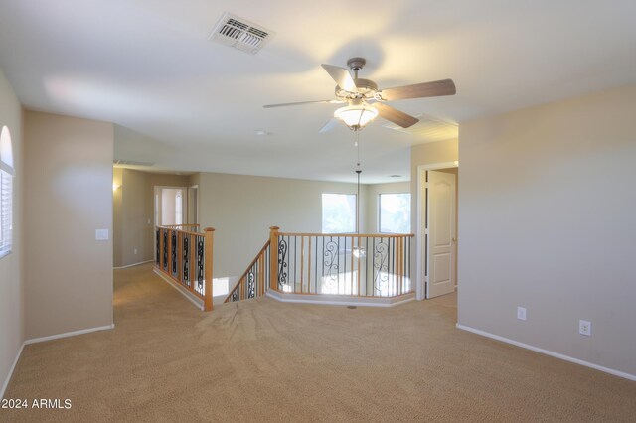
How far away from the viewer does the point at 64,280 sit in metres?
3.39

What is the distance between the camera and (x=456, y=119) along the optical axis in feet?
11.7

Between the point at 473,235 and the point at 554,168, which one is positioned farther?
the point at 473,235

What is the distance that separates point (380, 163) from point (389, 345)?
4.06m

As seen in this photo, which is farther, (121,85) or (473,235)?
(473,235)

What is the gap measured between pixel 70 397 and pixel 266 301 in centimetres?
263

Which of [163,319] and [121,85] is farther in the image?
[163,319]

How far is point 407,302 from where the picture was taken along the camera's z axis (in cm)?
475

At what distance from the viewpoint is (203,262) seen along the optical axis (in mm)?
4699

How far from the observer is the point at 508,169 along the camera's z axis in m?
3.31

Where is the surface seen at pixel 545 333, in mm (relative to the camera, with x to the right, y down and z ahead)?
(2184, 1171, 3072)

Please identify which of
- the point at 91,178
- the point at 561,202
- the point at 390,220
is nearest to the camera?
the point at 561,202

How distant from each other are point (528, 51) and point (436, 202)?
3192 millimetres

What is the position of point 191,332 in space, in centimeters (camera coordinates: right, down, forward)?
(-141, 134, 355)

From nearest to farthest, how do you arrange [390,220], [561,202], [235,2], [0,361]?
[235,2], [0,361], [561,202], [390,220]

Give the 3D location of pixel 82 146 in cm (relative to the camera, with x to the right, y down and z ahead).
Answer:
(-254, -70, 346)

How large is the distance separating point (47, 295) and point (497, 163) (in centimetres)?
491

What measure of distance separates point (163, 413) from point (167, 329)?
5.40ft

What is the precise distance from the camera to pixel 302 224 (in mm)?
9570

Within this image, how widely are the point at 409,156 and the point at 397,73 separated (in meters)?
3.52

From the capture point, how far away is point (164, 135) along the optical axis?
4219mm

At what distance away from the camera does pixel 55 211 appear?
333 cm

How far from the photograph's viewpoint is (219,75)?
2.41 meters
